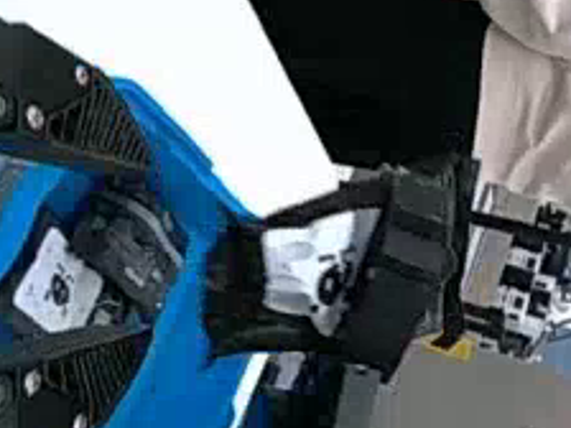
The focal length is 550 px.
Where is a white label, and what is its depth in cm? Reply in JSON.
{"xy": [59, 289], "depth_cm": 35.6}
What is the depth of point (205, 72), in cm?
48.6
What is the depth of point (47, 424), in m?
0.133
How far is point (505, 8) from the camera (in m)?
0.942
